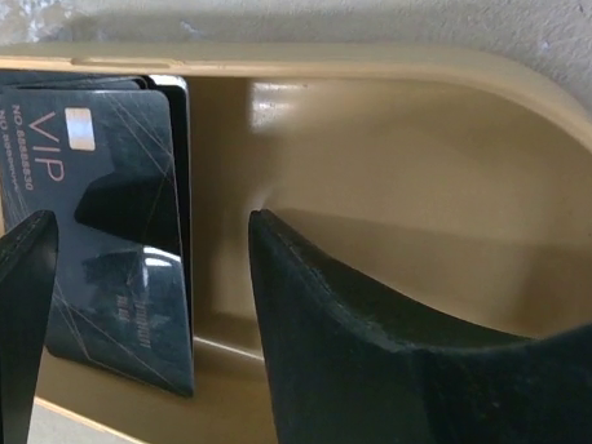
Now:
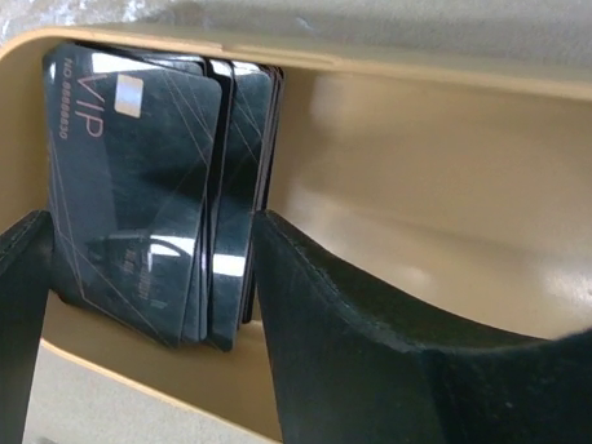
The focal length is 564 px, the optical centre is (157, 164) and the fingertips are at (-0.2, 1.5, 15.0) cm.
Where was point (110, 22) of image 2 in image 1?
[16, 44]
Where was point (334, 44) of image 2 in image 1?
[218, 45]
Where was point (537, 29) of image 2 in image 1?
[405, 9]
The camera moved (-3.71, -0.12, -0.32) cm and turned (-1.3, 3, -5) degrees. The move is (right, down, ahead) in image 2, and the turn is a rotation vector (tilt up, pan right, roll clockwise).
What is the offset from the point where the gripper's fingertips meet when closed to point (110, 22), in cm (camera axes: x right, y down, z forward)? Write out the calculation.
Match in image 1: (16, 44)
Lens distortion: small
Without the rotation = (16, 44) rotated by (1.3, -3, 5) degrees = (-5, 15)
Shift in x = -5 - 110 = -115 px
Pixels from centre = -5 - 157 = -162 px
Depth = (focal length × move right - pixels from centre × move ahead) / shift = (564 × (-3.71) - (-162) × (-0.32)) / (-115) = (-2092.44 - 51.84) / (-115) = -2144.28 / (-115) = 18.6 cm
Right of the camera = (x - centre x) × depth / focal length = (110 - 157) × 18.6 / 564 = -1.6 cm
Down from the camera = (y - centre y) × depth / focal length = (22 - 164) × 18.6 / 564 = -4.7 cm
Offset = (right, down, depth) - fingertips = (-1.6, -4.7, 18.6) - (-0.2, 1.5, 15.0) = (-1.4, -6.2, 3.6) cm
Between the fingers? no
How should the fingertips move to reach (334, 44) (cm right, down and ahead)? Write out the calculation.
Match in image 1: (218, 45)
Lens distortion: small
Without the rotation = (218, 45) rotated by (1.3, -3, 5) degrees = (199, 37)
Shift in x = 199 - 334 = -135 px
Pixels from centre = 199 - 157 = 42 px
Depth = (focal length × move right - pixels from centre × move ahead) / shift = (564 × (-3.71) - 42 × (-0.32)) / (-135) = (-2092.44 - (-13.44)) / (-135) = -2079 / (-135) = 15.4 cm
Right of the camera = (x - centre x) × depth / focal length = (334 - 157) × 15.4 / 564 = 4.8 cm
Down from the camera = (y - centre y) × depth / focal length = (44 - 164) × 15.4 / 564 = -3.3 cm
Offset = (right, down, depth) - fingertips = (4.8, -3.3, 15.4) - (-0.2, 1.5, 15.0) = (5.0, -4.8, 0.4) cm
Between the fingers? no
